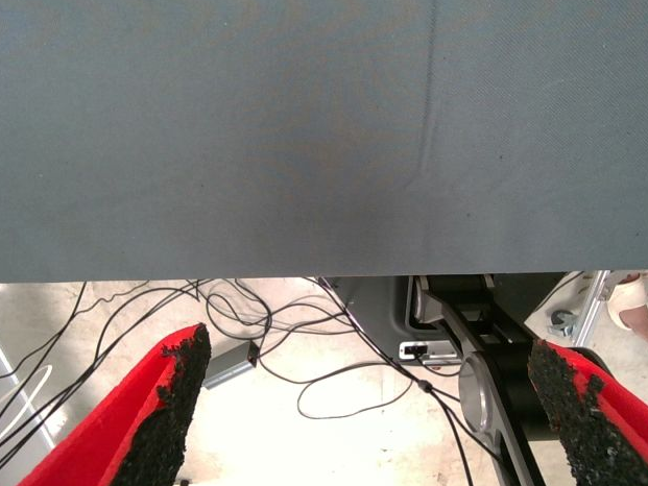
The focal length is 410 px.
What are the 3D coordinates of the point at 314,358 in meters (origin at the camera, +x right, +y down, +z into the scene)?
(-0.033, 0.414, 1.452)

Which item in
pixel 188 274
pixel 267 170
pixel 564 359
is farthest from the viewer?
pixel 188 274

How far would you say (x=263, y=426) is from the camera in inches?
64.01

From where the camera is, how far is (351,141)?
223 millimetres

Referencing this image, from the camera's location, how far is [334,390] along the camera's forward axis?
153.1 centimetres

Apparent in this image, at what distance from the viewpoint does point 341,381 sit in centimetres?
150.6

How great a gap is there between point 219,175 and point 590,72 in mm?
205

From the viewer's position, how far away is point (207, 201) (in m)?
0.238

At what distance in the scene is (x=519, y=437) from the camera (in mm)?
450

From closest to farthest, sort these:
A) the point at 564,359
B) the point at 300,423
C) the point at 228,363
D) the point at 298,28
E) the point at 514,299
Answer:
the point at 564,359 → the point at 298,28 → the point at 514,299 → the point at 228,363 → the point at 300,423

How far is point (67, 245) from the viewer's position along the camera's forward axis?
0.250 metres

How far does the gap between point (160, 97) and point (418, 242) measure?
167 mm

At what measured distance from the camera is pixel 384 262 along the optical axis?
10.18 inches

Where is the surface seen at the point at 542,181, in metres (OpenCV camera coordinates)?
(0.128, -0.036, 0.235)

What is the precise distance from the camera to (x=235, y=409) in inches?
62.12

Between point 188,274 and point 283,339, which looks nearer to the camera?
point 188,274

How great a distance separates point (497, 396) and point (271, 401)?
1212 mm

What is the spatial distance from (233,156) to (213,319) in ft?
4.029

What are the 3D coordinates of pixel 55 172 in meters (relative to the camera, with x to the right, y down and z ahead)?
(-0.150, -0.039, 0.229)

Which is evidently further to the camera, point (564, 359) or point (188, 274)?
point (188, 274)

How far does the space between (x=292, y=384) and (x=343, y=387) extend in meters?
0.193

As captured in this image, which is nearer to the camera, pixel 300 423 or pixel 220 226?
pixel 220 226

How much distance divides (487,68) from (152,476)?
0.219m
